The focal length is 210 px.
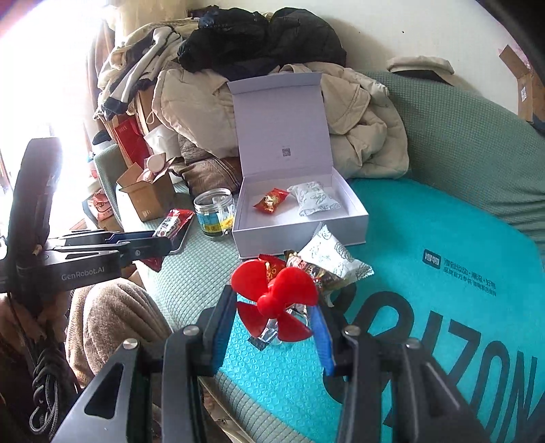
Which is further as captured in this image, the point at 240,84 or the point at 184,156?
the point at 184,156

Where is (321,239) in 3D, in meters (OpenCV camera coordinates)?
(0.073, 0.005, 0.297)

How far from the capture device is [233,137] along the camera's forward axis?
46.7 centimetres

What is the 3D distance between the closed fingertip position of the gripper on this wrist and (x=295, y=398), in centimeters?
15.4

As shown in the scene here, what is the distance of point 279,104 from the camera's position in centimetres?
44.5

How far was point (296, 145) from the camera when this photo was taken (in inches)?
18.56

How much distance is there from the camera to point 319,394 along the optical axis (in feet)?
0.59

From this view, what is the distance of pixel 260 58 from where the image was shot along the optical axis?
50.4cm

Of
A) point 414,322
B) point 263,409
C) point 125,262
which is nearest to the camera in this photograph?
point 125,262

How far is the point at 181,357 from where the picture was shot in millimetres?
61

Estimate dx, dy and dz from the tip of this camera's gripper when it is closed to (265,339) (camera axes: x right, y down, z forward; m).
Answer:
(-0.007, 0.093, 0.109)

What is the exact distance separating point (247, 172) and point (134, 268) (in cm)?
55.7

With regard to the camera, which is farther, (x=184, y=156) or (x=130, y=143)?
(x=130, y=143)

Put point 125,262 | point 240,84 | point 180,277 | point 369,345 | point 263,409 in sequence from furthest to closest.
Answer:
point 240,84 → point 180,277 → point 263,409 → point 125,262 → point 369,345

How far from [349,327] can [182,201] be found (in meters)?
0.58

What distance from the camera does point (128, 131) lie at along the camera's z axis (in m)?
0.74

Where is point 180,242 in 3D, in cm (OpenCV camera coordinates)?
(-19.1, 1.4, 41.6)

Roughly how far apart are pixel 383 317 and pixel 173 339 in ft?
0.87

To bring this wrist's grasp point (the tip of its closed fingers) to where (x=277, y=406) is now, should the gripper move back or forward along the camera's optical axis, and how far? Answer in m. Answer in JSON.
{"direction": "forward", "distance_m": 0.045}

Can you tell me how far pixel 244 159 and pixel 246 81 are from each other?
19.9cm

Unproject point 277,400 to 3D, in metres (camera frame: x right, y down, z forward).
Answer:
(0.008, 0.181, 0.180)

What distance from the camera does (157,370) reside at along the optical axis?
6.3 centimetres

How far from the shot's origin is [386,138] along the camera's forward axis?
48.6 cm

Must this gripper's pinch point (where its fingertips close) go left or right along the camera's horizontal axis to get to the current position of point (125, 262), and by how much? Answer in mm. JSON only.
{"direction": "left", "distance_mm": 112}

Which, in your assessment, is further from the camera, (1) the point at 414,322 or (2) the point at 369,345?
(1) the point at 414,322

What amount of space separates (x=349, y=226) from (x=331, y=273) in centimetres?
10.9

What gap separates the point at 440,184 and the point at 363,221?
399 millimetres
